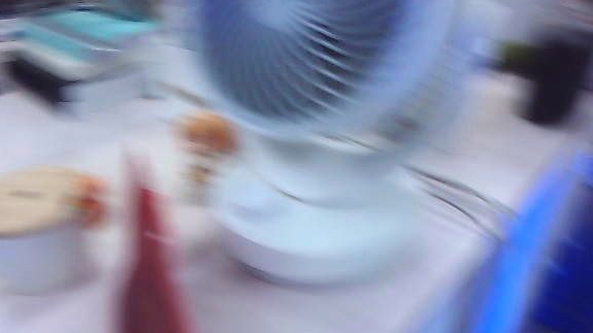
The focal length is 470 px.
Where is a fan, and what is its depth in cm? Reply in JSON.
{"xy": [328, 46], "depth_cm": 30.8}
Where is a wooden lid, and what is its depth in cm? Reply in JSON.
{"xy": [30, 201], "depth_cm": 39.4}
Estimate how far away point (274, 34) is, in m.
0.321
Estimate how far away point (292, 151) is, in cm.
45.9
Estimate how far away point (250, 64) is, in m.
0.338
